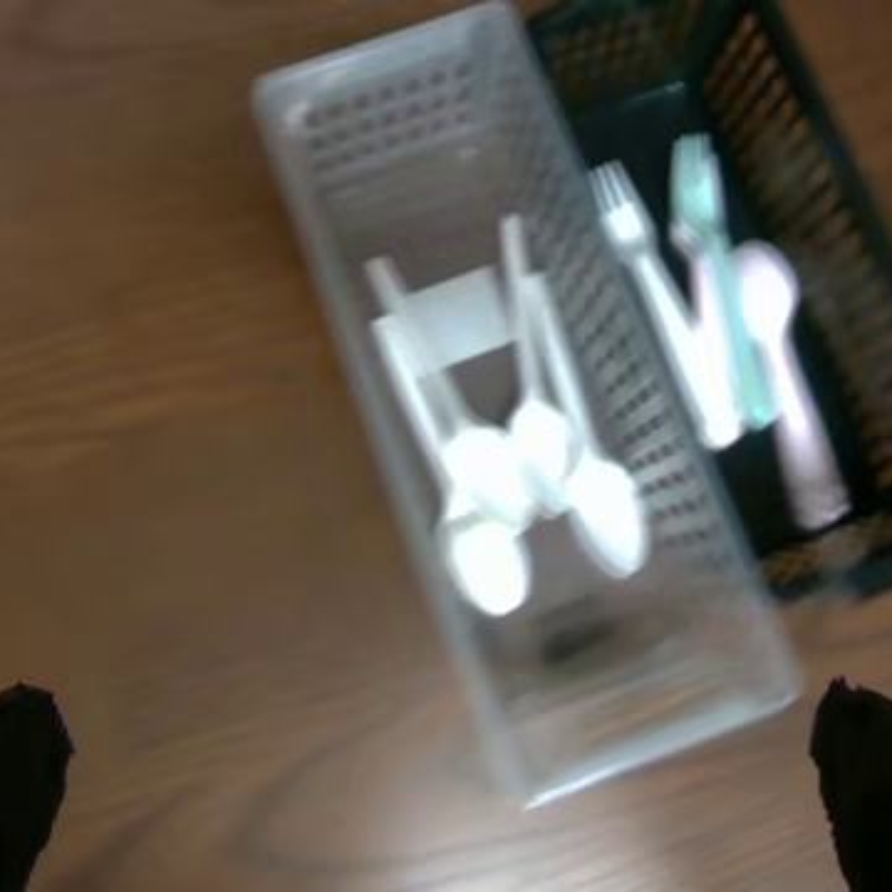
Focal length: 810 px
For the jaws to point directly at the black container at x=670, y=70, the camera frame direction is up.
Centering the tool tip on the black container at x=670, y=70 calls for a sideways translation of 13.2 cm to the right.
The axial distance from the jaws to the thin white utensil handle at x=818, y=496 is 29.2 cm.
